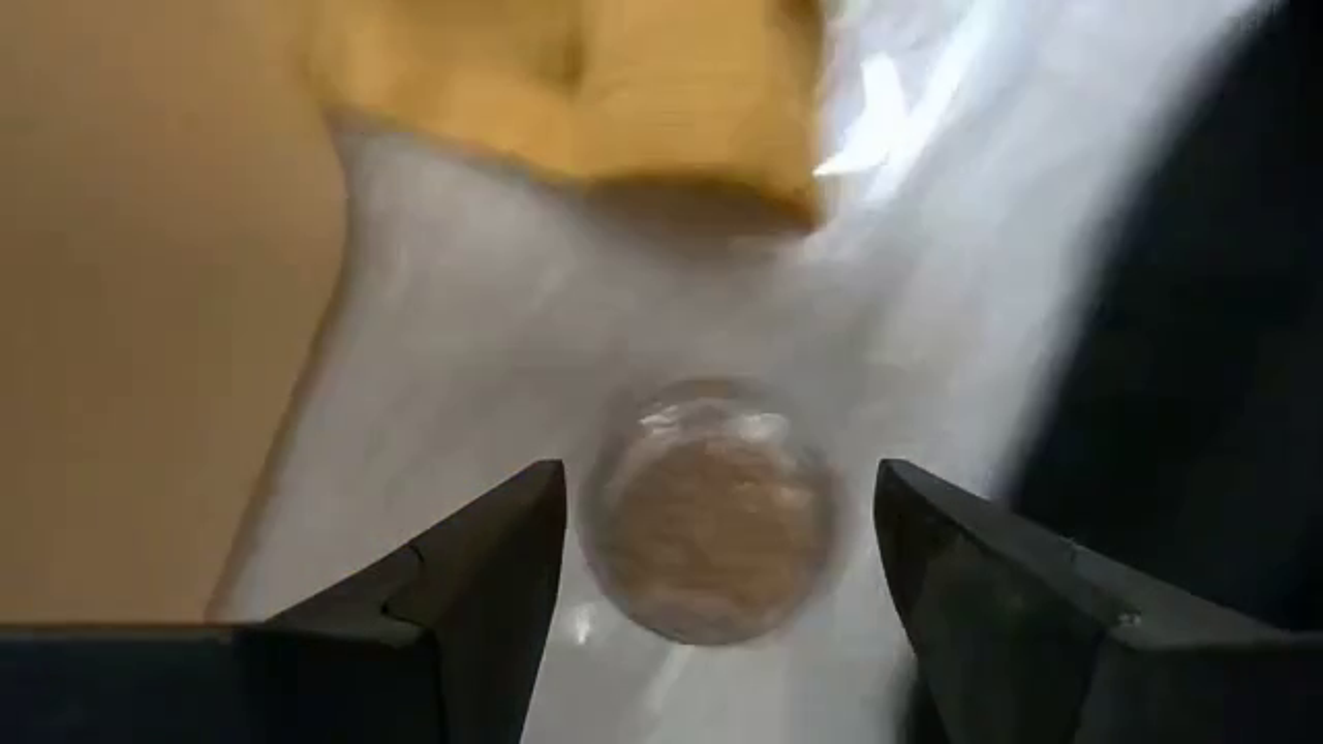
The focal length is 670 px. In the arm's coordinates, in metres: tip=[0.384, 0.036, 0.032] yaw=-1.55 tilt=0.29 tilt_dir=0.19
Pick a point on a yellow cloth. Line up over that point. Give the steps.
Yellow cloth: pixel (604, 89)
Where the gripper would land: (721, 451)
Offset right in the image ≈ -0.020 m
Offset up in the image ≈ 0.065 m
Image right, in the arm's axes = (cos(yaw), sin(yaw)) = (cos(-1.55), sin(-1.55)) = (0.021, -1.000)
Image up, in the arm's axes = (-sin(yaw), cos(yaw)) = (1.000, 0.021)
Move = offset right × image right + offset up × image up = -0.020 × (0.021, -1.000) + 0.065 × (1.000, 0.021) = (0.065, 0.021) m
Target = tip + move = (0.384, 0.036) + (0.065, 0.021) = (0.449, 0.057) m
Distance to move = √(0.065² + 0.021²) = 0.068 m
Lined up to begin with (within 0.02 m)? 0.068 ≥ 0.02, so no
